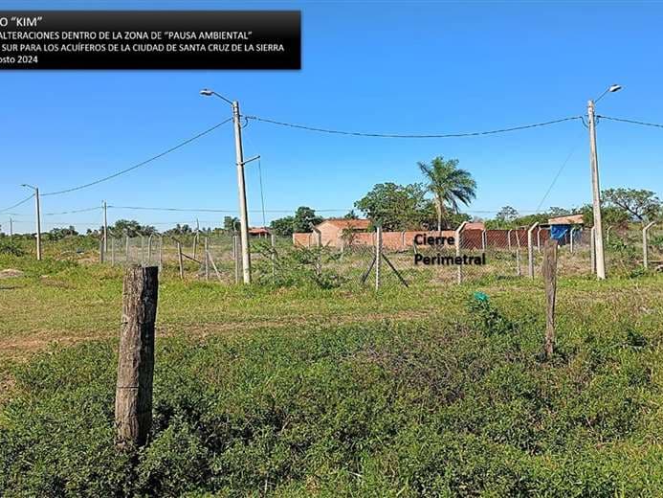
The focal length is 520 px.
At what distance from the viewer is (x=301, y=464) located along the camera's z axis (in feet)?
10.9

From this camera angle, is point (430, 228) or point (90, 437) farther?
point (430, 228)

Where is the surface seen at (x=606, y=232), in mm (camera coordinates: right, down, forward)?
(8912, -541, 16820)

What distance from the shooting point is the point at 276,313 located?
9.78 metres

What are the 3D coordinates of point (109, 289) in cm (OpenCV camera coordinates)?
(-615, 113, 1439)

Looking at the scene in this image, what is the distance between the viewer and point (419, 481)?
2922 millimetres

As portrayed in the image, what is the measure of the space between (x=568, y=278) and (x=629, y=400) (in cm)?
1076

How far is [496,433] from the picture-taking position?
12.1ft

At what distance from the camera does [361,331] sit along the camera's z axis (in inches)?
257

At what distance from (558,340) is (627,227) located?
53.0 ft

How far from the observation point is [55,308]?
36.7 feet

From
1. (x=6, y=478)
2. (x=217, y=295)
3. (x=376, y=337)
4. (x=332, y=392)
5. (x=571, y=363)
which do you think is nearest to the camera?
(x=6, y=478)

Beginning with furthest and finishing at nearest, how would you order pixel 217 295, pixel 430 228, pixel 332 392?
pixel 430 228, pixel 217 295, pixel 332 392

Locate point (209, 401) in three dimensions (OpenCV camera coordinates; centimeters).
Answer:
(-92, 115, 392)

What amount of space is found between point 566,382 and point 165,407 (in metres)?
3.36

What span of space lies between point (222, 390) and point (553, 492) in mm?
2642

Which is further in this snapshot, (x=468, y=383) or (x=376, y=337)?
(x=376, y=337)

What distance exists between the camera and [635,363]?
5.09 metres

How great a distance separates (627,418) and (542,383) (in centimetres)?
69

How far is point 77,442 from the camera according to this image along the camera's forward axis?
312 cm

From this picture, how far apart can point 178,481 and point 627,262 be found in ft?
50.5

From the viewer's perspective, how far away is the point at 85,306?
11.4 metres
